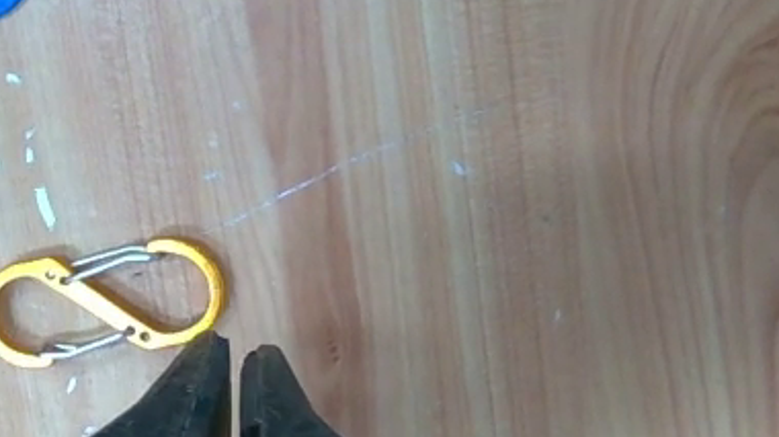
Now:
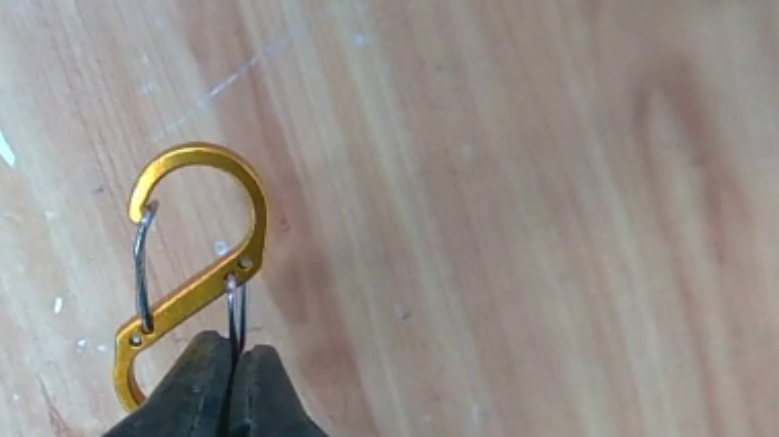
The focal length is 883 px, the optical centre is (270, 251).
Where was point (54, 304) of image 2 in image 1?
[67, 384]
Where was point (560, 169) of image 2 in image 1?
[664, 358]
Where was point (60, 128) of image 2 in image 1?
[109, 199]
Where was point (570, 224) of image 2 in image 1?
[663, 422]
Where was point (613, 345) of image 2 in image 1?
out of view
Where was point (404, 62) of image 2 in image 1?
[506, 203]
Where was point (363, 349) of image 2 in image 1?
out of view
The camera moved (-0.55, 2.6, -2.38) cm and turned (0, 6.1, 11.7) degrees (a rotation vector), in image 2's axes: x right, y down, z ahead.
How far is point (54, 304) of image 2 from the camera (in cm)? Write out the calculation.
Match in image 1: (67, 384)
Lens distortion: small
Corrected for the turn = (67, 384) rotated by (0, -6.1, -11.7) degrees = (-2, 437)
Disparity in y = 437 - 304 = 133 px
Pixels from centre = 437 - 251 = 186 px
Depth = (focal length · move down - pixels from centre · move ahead) / disparity = (883 · 2.6 - 186 · (-2.38)) / 133 = (2295.8 - (-442.68)) / 133 = 2738.48 / 133 = 20.6 cm
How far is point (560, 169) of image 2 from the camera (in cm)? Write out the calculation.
Match in image 1: (664, 358)
Lens distortion: small
Corrected for the turn = (664, 358) rotated by (0, -6.1, -11.7) degrees = (569, 284)
Disparity in y = 284 - 169 = 115 px
Pixels from centre = 284 - 251 = 33 px
Depth = (focal length · move down - pixels from centre · move ahead) / disparity = (883 · 2.6 - 33 · (-2.38)) / 115 = (2295.8 - (-78.54)) / 115 = 2374.34 / 115 = 20.6 cm
